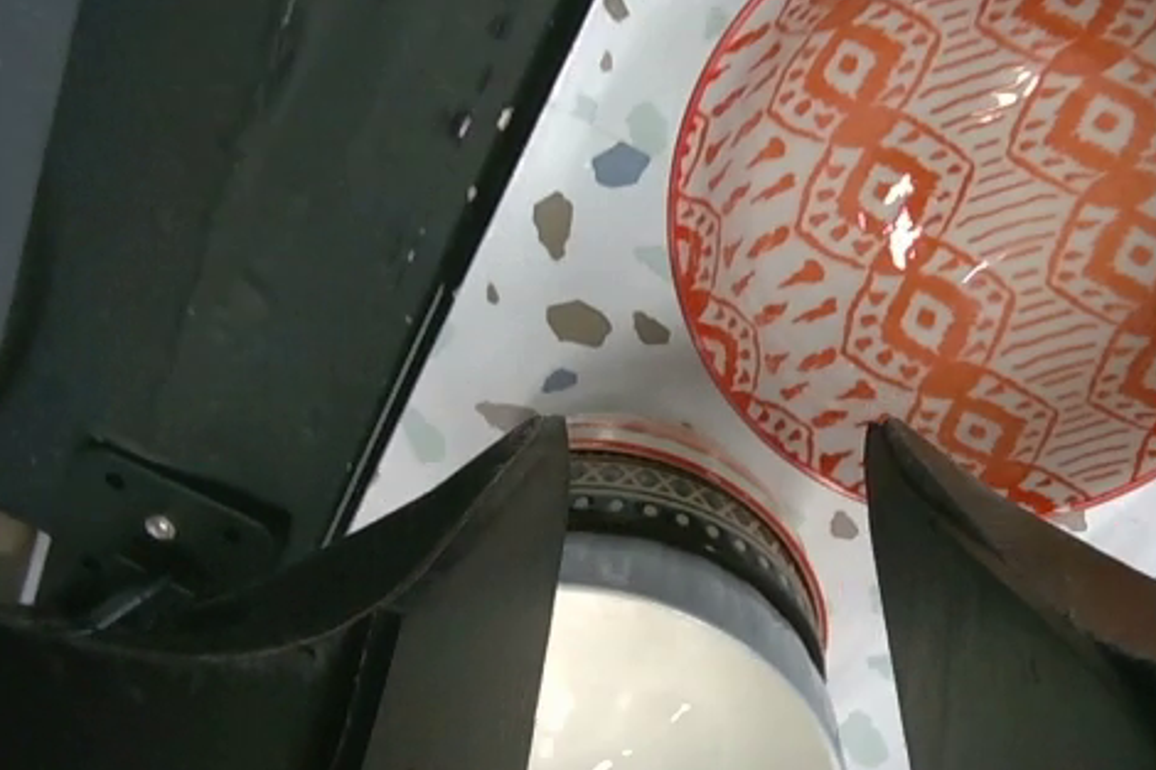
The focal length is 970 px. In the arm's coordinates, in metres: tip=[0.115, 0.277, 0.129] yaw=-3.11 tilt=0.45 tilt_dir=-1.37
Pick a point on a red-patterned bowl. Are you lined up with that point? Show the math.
Red-patterned bowl: pixel (999, 195)
Going straight down, the gripper lands at: (730, 322)
Offset right in the picture ~ 0.057 m
Offset up in the picture ~ 0.013 m
Picture right, in the arm's axes = (cos(yaw), sin(yaw)) = (cos(-3.11), sin(-3.11)) = (-1.000, -0.032)
Picture up, in the arm's axes = (-sin(yaw), cos(yaw)) = (0.032, -1.000)
Move = offset right * picture right + offset up * picture up = 0.057 * (-1.000, -0.032) + 0.013 * (0.032, -1.000) = (-0.057, -0.015) m
Goal = tip + move = (0.115, 0.277) + (-0.057, -0.015) = (0.058, 0.262) m
Length of the move = sqrt((-0.057)**2 + (-0.015)**2) = 0.059 m
Lined up (within 0.02 m)? 0.059 >= 0.02, so no
